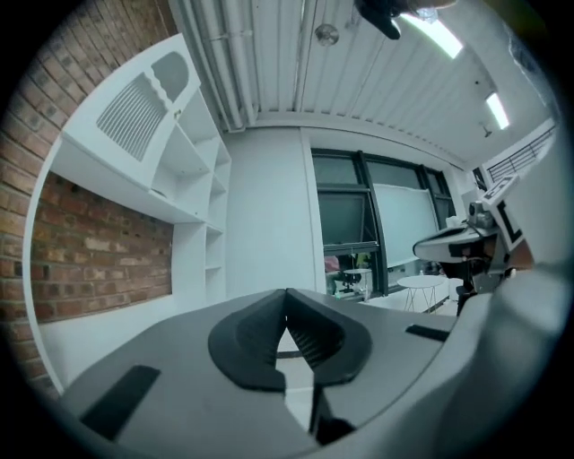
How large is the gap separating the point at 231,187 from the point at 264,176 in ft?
1.18

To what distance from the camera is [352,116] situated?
1546mm

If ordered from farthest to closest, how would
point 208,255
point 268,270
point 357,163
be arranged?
1. point 357,163
2. point 268,270
3. point 208,255

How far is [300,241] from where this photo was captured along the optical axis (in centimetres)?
126.3

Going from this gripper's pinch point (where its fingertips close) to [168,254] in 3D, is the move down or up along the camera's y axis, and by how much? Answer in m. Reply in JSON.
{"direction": "down", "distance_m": 0.125}

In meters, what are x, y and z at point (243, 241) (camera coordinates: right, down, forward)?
(-0.383, 0.147, 1.209)

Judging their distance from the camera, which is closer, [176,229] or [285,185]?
[176,229]

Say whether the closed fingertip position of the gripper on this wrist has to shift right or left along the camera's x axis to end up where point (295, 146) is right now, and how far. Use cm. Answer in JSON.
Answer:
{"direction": "right", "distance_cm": 12.0}

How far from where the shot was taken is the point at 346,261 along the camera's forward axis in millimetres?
1630

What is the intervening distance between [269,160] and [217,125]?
792mm

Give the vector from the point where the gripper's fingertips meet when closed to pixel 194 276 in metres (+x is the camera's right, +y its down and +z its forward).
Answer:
(-0.498, 0.222, 0.514)

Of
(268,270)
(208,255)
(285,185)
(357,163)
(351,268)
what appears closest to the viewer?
(208,255)

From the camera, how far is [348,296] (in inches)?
59.79

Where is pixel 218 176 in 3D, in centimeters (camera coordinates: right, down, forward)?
(-55.5, -41.3, 102.3)

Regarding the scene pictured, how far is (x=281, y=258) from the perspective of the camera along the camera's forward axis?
1.21 m

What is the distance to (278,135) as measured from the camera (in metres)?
1.54

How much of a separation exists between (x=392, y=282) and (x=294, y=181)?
2008 mm

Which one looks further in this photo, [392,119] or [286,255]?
[392,119]

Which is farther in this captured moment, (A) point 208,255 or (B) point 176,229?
(A) point 208,255

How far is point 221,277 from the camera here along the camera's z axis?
87.8cm

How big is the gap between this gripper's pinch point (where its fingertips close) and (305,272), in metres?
1.17

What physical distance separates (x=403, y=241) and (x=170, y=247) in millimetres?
2746

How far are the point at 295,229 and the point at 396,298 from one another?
1555 millimetres

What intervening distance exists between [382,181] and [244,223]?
224.3 centimetres

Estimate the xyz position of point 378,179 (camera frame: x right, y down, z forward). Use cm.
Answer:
(153.6, -76.1, 191.6)

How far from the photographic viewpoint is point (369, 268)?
1648mm

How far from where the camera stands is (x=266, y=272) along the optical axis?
116.7 cm
